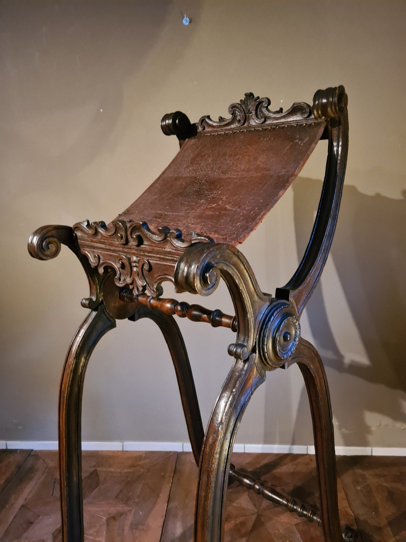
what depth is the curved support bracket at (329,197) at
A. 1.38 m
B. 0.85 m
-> A
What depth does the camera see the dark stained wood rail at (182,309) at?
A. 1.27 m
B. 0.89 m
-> A
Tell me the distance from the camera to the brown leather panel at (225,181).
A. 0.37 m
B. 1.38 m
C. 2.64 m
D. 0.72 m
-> B
